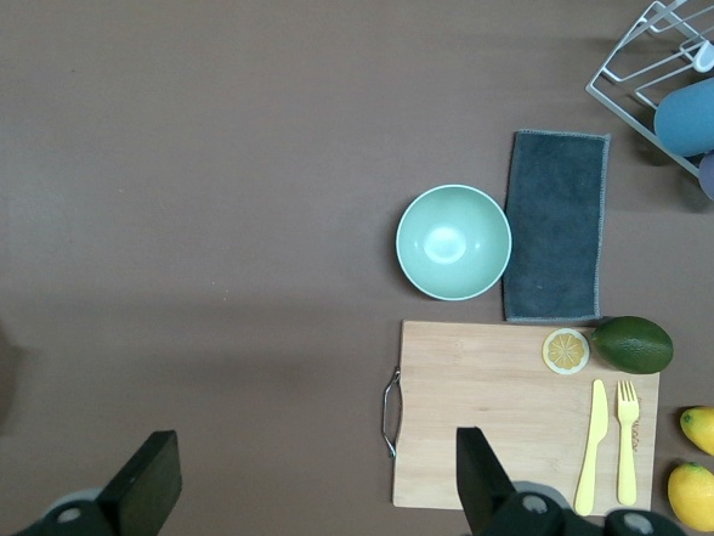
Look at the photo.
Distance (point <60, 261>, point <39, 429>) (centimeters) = 22
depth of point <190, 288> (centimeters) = 59
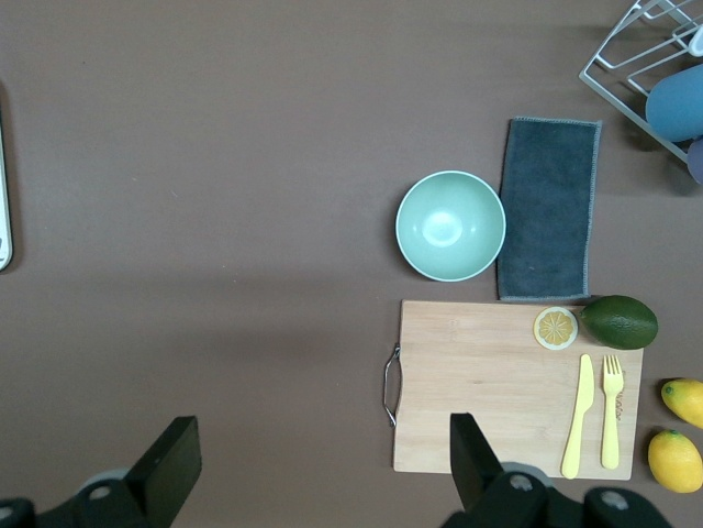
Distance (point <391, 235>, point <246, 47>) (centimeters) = 31
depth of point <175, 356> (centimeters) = 58
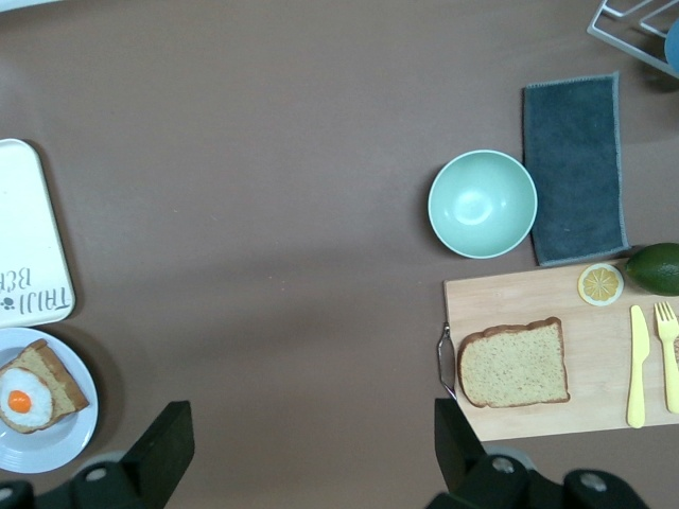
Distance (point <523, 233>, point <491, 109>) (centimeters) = 17
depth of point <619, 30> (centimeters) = 52
